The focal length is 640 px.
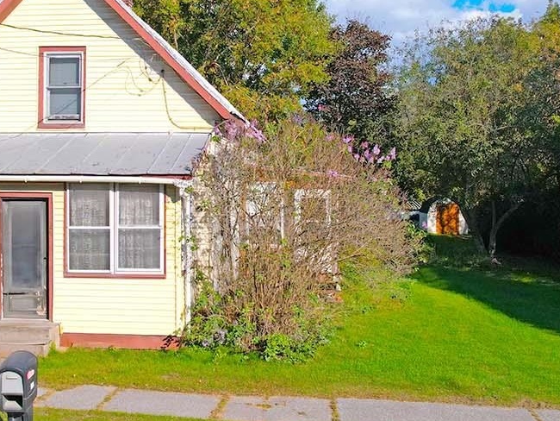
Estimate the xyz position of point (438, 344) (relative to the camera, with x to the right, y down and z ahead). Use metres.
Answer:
(2.82, 2.37, 11.68)

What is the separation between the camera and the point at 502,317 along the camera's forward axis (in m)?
14.4

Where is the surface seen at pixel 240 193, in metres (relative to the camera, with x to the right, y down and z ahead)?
(-0.67, -0.30, 10.85)

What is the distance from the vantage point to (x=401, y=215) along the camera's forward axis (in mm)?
14772

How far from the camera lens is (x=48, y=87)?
41.4 ft

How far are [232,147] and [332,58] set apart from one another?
1816cm

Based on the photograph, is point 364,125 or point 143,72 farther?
point 364,125

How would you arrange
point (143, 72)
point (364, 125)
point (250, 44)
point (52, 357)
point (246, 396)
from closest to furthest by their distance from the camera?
point (246, 396) < point (52, 357) < point (143, 72) < point (250, 44) < point (364, 125)

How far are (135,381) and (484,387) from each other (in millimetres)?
4953

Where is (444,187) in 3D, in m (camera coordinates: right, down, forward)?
(6.07, -0.88, 23.73)

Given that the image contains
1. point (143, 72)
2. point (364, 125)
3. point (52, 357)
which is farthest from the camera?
point (364, 125)

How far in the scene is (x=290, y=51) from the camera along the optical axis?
24.5 meters

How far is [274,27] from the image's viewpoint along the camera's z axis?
23.0 m

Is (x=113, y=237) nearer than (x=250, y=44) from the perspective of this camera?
Yes

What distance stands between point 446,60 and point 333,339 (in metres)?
16.0

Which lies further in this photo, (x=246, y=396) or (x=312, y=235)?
(x=312, y=235)

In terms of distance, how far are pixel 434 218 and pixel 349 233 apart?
93.9 ft

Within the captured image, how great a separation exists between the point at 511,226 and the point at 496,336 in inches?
731

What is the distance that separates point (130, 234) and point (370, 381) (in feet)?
15.7

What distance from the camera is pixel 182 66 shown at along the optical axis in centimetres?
1208

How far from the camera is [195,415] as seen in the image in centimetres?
795

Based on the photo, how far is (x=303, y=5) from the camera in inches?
1106

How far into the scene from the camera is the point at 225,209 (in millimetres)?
10948
